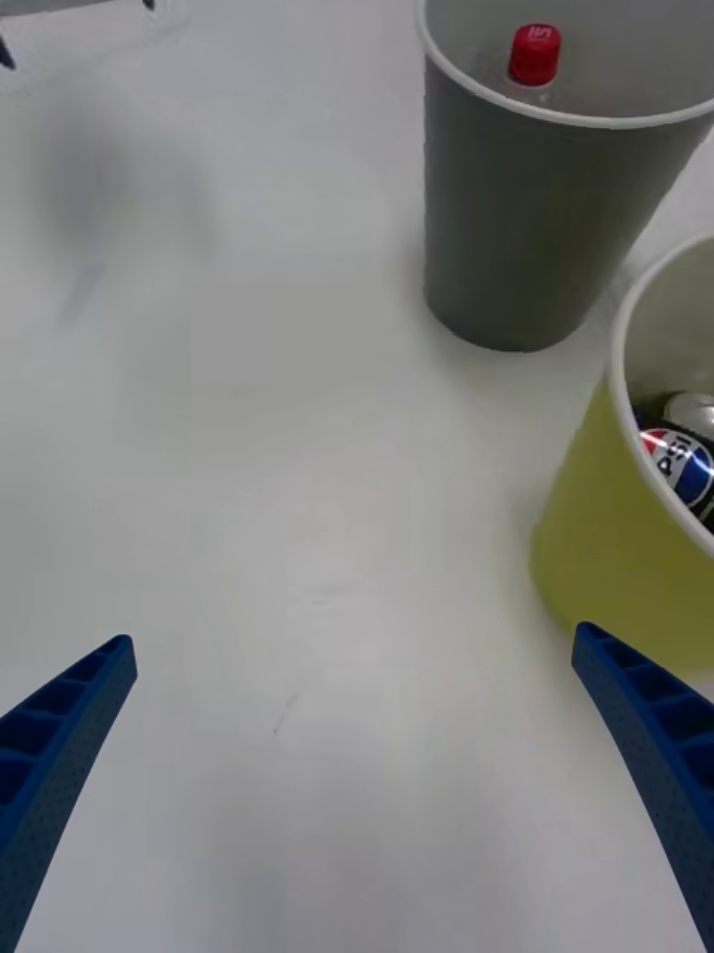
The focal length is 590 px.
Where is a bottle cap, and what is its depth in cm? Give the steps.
Location: (536, 54)
Endpoints: (510, 51), (558, 58)
Apparent size = √((558 − 510)² + (58 − 51)²) = 49 px
Real size ≈ 3.2 cm
Distance = focal length × real size ÷ apparent size = 590 × 3.2 ÷ 49 = 38.5 cm
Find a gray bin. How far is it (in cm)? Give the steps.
Location: (536, 209)
Endpoints: (424, 176), (677, 176)
Apparent size = 677 − 424 = 253 px
Real size ≈ 16.8 cm
Distance = focal length × real size ÷ apparent size = 590 × 16.8 ÷ 253 = 39.2 cm
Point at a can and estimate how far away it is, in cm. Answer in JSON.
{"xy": [680, 463], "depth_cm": 32.7}
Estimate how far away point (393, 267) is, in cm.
57.0
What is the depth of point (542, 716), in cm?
39.5
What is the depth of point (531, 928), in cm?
34.2
